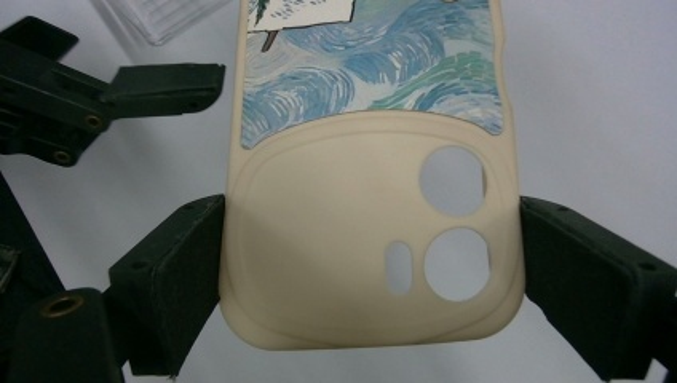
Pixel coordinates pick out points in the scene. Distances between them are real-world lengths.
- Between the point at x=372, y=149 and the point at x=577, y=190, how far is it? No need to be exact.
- 9 in
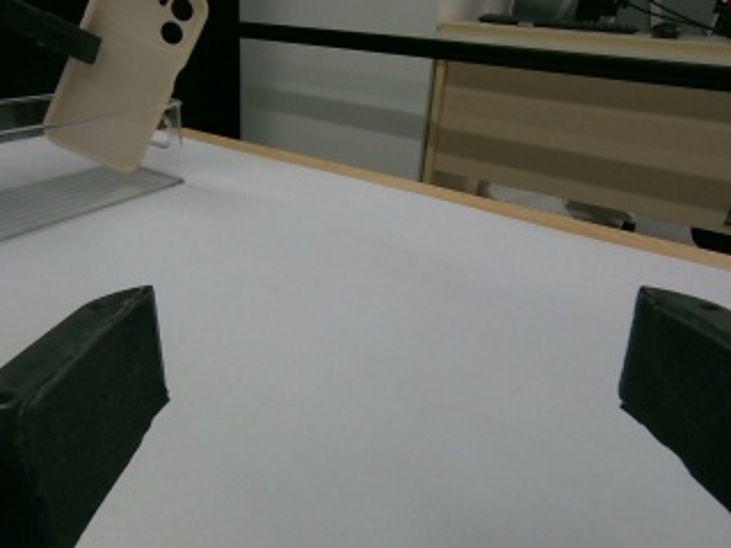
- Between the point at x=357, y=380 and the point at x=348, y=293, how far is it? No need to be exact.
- 3 in
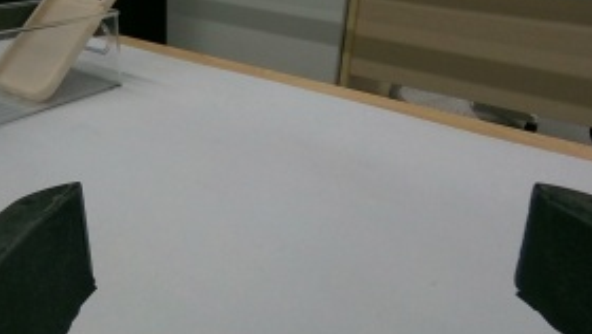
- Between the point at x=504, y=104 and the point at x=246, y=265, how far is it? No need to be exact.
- 54 in
